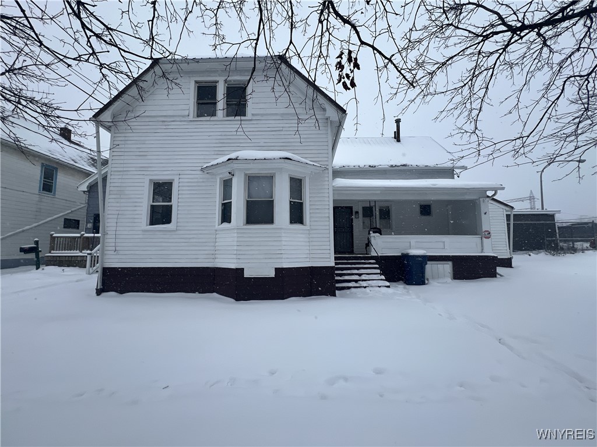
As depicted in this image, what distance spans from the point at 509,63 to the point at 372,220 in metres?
9.20

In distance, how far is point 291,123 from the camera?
8.51 m

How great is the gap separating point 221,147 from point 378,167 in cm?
814

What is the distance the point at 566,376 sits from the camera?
10.7 ft

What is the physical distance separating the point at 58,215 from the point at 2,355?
1583 centimetres

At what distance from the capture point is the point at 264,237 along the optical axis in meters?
7.65

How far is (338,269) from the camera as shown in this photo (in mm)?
9531

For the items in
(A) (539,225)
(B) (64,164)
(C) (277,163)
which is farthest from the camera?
(A) (539,225)

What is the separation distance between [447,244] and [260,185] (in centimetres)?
737

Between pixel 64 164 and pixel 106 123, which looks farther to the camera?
pixel 64 164

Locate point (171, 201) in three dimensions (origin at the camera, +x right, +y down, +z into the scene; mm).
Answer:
(-3717, -638, 8430)

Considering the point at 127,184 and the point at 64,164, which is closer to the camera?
the point at 127,184

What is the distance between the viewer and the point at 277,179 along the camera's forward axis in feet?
25.5

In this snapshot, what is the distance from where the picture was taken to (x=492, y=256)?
10711mm

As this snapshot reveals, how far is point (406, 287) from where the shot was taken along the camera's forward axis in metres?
9.31

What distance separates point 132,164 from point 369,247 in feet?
27.3

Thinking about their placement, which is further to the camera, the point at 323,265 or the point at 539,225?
the point at 539,225

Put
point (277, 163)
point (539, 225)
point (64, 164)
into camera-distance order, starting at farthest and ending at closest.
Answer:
1. point (539, 225)
2. point (64, 164)
3. point (277, 163)

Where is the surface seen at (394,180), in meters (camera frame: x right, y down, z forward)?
(3.85, -1.71, 11.52)

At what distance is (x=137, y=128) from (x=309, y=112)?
5.12m

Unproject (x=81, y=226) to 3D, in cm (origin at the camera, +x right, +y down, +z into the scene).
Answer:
(-1358, 16, 1811)

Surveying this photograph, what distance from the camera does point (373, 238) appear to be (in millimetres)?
10555

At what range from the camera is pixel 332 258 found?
821 cm
